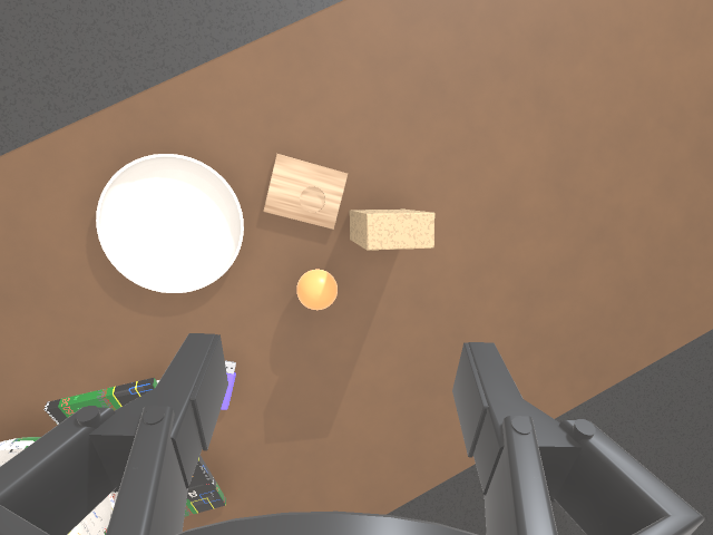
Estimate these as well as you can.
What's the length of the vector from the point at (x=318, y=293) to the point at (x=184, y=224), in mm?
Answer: 153
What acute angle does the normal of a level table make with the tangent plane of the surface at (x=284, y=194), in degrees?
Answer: 90
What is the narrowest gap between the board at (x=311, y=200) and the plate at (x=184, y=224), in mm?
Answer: 21
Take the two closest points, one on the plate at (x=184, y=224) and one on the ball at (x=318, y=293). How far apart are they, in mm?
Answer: 67
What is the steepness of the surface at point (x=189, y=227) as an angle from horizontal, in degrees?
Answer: 0
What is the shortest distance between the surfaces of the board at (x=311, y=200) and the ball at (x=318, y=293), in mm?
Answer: 45
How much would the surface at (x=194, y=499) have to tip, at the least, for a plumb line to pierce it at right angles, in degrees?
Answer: 28
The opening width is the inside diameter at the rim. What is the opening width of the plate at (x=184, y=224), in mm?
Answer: 132
